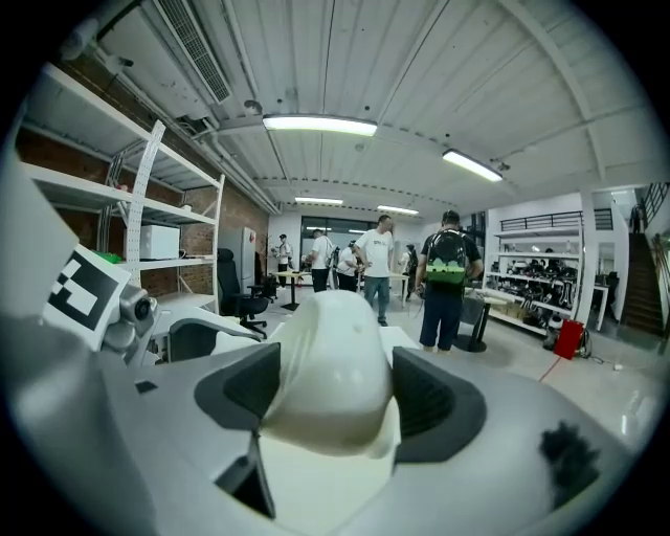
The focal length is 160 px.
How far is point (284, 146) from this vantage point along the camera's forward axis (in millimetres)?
2004

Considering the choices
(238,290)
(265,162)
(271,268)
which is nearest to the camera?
(238,290)

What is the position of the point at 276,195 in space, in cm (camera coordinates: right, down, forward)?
(-161.9, -193.9, 387.4)

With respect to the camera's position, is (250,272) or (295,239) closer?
(250,272)

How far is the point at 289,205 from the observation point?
440.0 centimetres

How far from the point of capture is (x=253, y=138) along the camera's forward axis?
1736 mm

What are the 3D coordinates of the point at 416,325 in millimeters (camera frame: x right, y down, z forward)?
(1327, 972, 2423)

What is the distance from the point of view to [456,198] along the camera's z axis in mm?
3158

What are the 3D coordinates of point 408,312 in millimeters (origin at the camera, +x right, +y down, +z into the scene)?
(1480, 934, 3053)

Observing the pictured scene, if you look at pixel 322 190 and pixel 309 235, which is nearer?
pixel 322 190

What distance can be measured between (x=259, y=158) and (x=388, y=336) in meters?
3.156

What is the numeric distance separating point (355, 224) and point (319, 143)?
2.814 metres

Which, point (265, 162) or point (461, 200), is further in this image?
point (461, 200)

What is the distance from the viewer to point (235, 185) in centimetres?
254.3

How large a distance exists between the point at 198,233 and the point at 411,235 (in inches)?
214.62

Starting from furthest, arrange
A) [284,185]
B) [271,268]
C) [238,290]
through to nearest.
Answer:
1. [271,268]
2. [284,185]
3. [238,290]

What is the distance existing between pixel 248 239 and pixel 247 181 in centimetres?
110.1

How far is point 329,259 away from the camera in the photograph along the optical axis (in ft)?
8.770

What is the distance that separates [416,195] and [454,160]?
2.113m

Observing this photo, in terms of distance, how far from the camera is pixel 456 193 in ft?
9.502

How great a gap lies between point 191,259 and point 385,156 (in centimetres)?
287.2

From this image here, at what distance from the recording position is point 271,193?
370.3 centimetres

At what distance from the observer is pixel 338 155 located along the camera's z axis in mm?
2268
